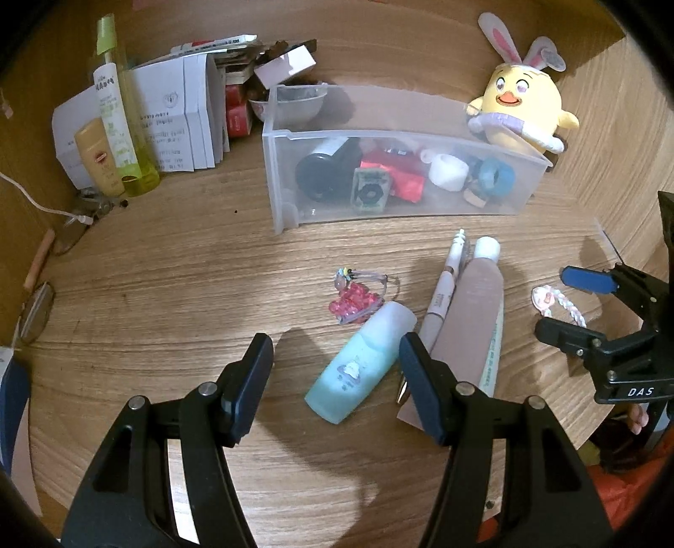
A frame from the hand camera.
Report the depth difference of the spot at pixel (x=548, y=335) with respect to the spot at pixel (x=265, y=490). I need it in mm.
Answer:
42
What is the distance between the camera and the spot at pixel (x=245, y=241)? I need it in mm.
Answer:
180
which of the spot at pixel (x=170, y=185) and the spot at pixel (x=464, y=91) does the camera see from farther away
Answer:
spot at pixel (x=464, y=91)
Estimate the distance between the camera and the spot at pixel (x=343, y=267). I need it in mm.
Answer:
170
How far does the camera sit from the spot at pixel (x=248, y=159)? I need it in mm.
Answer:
261
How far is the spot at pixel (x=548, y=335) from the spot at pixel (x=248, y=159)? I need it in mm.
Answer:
324
